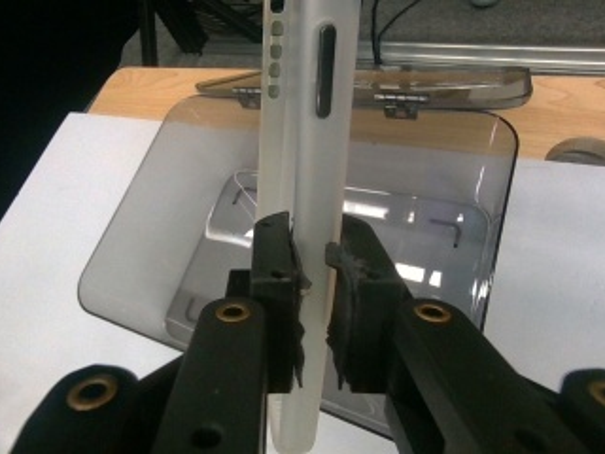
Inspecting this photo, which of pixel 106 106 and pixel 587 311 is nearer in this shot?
pixel 587 311

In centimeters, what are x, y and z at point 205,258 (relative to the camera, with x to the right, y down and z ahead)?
(-8.5, 2.7, 35.1)

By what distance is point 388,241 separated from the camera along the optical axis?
0.314 metres

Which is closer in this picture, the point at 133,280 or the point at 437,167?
the point at 133,280

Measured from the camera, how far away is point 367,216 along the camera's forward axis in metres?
0.327

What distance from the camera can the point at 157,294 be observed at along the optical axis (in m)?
0.325

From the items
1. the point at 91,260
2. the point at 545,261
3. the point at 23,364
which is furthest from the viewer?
the point at 23,364

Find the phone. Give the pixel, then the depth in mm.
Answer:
[303, 190], 86 mm

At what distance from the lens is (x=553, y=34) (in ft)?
3.717

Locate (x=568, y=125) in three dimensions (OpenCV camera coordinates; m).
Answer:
(0.207, -0.079, 0.338)

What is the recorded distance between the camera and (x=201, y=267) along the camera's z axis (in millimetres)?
349

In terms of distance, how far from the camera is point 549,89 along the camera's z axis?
35.6cm

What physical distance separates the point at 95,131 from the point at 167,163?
0.233 meters

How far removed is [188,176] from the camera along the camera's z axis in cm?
32.8

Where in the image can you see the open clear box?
(435,171)

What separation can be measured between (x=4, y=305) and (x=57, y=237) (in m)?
0.085

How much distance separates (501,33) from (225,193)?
113.5 cm

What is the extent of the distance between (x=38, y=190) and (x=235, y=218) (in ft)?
0.883

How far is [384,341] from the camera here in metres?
0.080
